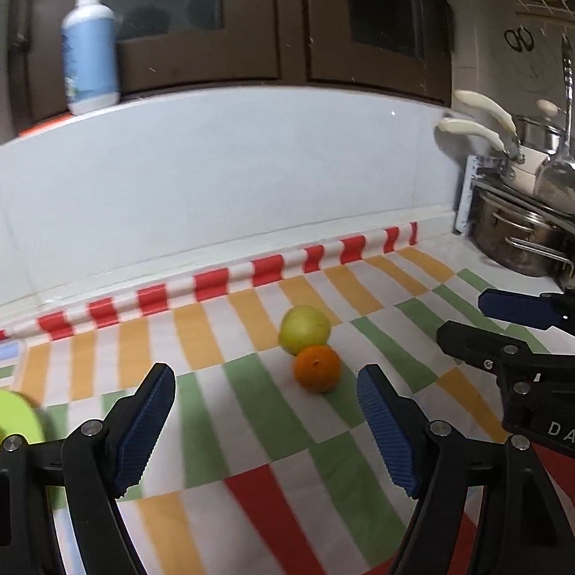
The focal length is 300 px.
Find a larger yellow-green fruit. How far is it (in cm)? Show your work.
Pixel: (306, 327)
Edge pixels: (278, 337), (328, 318)
Span in the image = sqrt((328 - 278)^2 + (337 - 318)^2) = 53 px
Actual span: about 4.9 cm
Depth = focal length * actual span / span in the image = 300 * 4.9 / 53 = 27.7 cm
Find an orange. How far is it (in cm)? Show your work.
Pixel: (317, 366)
Edge pixels: (293, 368), (340, 368)
Span in the image = 340 - 293 = 47 px
Actual span: about 4.0 cm
Depth = focal length * actual span / span in the image = 300 * 4.0 / 47 = 25.5 cm
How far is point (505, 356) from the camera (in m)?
0.092
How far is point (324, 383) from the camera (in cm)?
23.7
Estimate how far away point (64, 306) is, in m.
0.307
